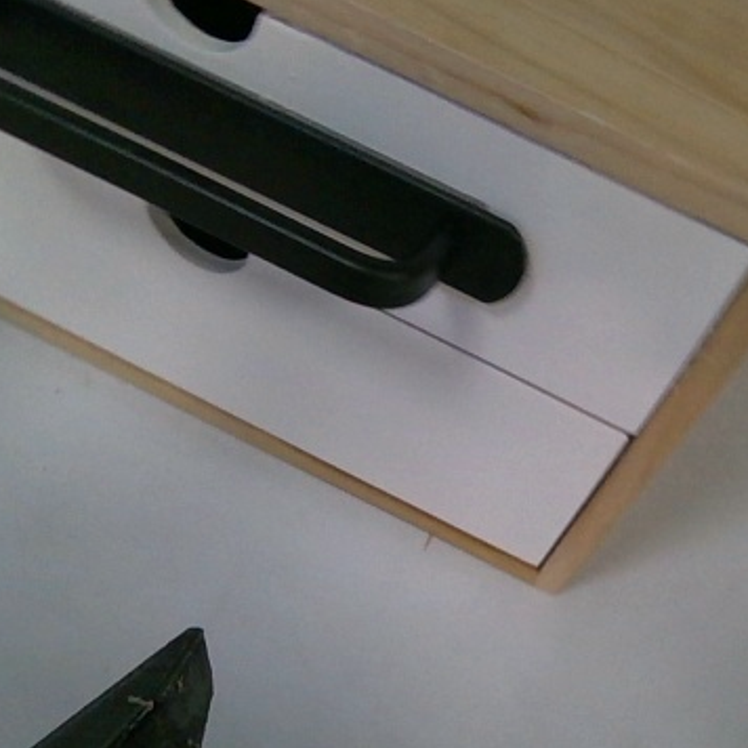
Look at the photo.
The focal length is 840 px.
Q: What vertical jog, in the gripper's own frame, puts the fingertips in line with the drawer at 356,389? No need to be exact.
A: The gripper should go 6 cm down.
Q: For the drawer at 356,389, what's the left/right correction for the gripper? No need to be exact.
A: Just about 5 cm to the left.
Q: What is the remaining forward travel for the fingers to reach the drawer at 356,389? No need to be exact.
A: Looks like 21 cm.
